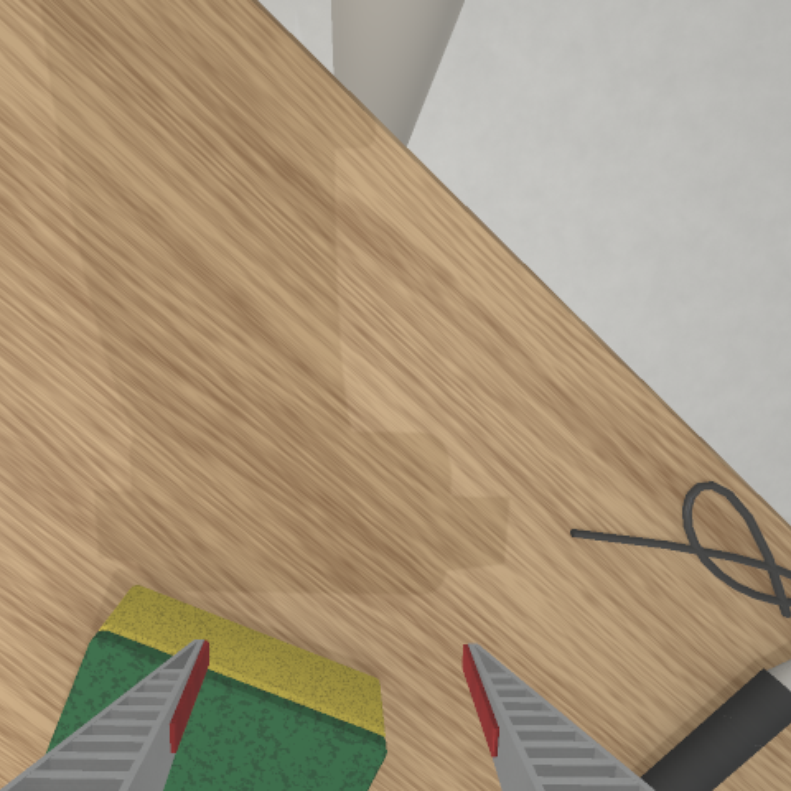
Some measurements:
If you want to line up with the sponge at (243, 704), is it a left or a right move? For the sponge at (243, 704), it's left.
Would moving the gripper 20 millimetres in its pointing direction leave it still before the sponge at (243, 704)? no
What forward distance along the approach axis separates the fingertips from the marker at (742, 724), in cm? That'd be 3.1 centimetres.
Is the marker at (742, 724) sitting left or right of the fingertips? I'm going with right.
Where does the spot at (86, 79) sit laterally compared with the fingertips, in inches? Roughly 3.3 inches left.
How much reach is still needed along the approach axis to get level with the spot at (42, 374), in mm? Something like 44 millimetres.
